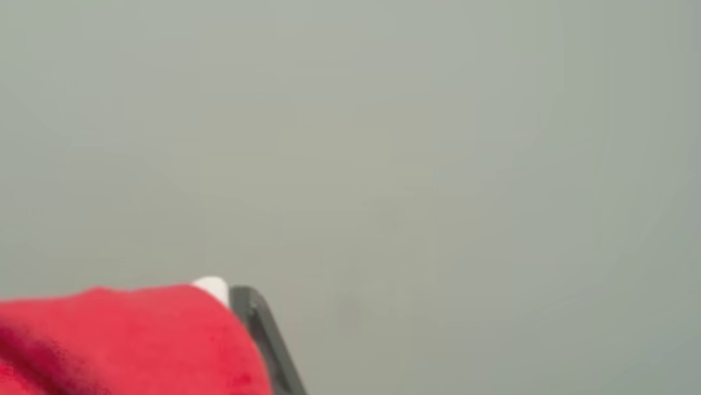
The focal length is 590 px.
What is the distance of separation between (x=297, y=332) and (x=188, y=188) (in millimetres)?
193

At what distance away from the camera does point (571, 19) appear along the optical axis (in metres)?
0.53

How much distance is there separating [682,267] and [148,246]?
0.50m

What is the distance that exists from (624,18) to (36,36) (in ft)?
1.72

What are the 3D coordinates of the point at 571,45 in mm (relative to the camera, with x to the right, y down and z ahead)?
(171, -119, 537)

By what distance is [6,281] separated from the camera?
647mm

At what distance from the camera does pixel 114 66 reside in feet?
1.86

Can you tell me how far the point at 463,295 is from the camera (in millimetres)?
602

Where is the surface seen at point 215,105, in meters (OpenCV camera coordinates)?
(-0.130, -0.090, 0.572)

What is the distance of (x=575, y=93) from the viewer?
21.59 inches

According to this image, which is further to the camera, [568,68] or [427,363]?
[427,363]

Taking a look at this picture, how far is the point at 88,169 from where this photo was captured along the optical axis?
60.0 centimetres

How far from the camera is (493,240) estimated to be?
1.926 ft

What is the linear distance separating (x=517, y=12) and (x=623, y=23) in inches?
3.08

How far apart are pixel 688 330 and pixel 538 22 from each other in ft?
1.00

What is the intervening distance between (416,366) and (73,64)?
1.540ft

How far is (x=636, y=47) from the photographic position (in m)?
0.54

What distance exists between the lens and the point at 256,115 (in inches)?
22.50

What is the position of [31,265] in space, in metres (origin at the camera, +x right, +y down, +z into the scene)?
(-0.375, 0.079, 0.638)

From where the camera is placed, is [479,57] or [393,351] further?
[393,351]

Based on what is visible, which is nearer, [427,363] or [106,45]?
[106,45]
